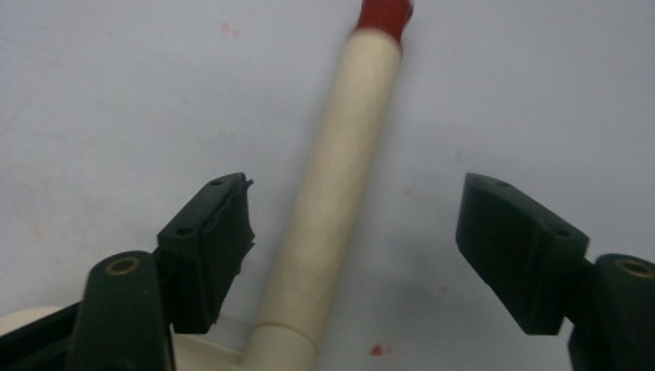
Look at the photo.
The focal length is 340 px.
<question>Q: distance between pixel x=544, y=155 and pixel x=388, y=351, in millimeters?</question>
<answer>103</answer>
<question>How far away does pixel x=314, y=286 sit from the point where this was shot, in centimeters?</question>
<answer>10.5</answer>
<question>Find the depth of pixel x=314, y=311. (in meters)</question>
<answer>0.103</answer>
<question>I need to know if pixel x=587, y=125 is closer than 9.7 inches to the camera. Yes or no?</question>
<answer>yes</answer>
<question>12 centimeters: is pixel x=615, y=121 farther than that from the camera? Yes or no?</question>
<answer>yes</answer>
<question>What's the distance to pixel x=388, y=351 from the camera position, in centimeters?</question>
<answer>11.1</answer>
